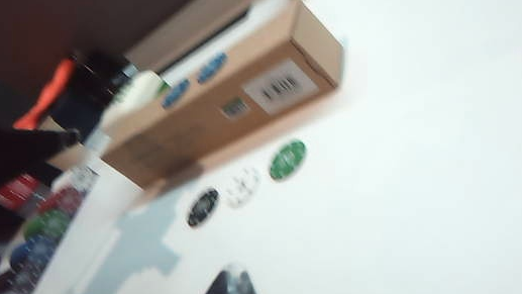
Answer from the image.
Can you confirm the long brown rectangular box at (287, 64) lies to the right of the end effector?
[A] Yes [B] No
A
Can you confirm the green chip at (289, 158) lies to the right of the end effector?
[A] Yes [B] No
A
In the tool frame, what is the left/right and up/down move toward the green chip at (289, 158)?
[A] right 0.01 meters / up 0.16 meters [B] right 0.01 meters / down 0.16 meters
B
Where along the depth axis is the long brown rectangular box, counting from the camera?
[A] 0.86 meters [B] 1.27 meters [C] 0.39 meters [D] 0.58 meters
C
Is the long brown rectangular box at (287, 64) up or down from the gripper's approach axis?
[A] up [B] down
B
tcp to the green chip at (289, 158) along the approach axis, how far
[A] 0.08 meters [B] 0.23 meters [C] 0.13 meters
B
